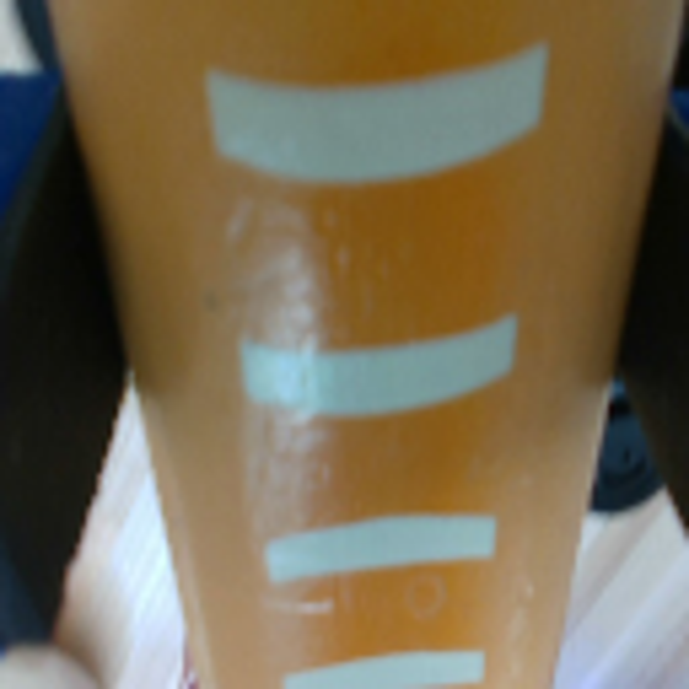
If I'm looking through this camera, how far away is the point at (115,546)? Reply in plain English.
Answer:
Along the camera's viewing axis, the point at (115,546) is 42.0 cm out.
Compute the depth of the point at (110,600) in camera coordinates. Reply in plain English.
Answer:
From the look of it, the point at (110,600) is 43.4 cm from the camera.
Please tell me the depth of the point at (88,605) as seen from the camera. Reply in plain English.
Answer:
In camera coordinates, the point at (88,605) has a depth of 43.4 cm.
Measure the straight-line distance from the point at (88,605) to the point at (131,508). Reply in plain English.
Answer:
Taking depth into account, the point at (88,605) and the point at (131,508) are 6.5 cm apart.
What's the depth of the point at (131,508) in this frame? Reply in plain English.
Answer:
From the lens, the point at (131,508) is about 41.2 cm away.
